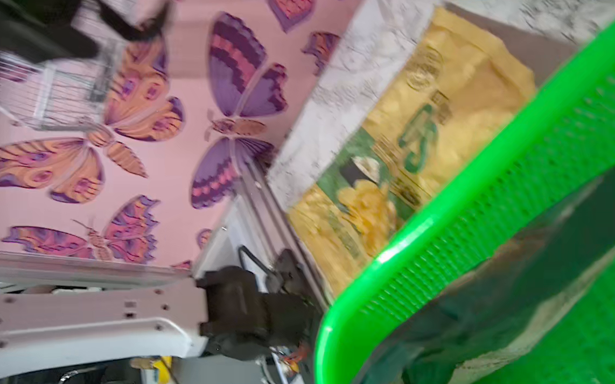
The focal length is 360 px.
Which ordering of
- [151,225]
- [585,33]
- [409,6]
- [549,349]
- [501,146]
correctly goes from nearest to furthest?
[501,146] → [549,349] → [585,33] → [409,6] → [151,225]

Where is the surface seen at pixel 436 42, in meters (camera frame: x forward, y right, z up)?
(0.396, 0.144, 0.152)

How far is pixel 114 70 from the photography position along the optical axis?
519 mm

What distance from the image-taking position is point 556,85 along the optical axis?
201mm

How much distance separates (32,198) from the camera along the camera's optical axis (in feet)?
1.947

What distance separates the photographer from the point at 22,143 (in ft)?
1.782

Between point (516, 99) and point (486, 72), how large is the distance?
6.8cm

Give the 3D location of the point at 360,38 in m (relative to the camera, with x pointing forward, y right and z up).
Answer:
(0.514, 0.076, 0.197)

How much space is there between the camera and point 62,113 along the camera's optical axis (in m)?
0.525

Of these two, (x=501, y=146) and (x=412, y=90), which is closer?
(x=501, y=146)

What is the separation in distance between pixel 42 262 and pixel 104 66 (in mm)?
357

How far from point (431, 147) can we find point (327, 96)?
247 mm

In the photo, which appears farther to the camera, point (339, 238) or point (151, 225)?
point (151, 225)

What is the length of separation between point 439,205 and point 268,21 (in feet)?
1.400

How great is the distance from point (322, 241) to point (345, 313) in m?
0.152

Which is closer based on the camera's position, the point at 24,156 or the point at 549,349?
the point at 549,349

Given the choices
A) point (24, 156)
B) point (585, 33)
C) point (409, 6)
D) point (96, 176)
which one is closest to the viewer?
point (585, 33)

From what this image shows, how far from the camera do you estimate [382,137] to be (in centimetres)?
42.6

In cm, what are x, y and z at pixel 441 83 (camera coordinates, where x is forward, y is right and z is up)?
(38.2, 14.5, 10.8)

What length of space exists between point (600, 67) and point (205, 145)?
0.564m

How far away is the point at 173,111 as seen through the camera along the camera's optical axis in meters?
0.591

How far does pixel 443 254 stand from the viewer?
0.262m

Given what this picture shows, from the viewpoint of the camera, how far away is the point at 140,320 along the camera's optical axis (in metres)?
0.336
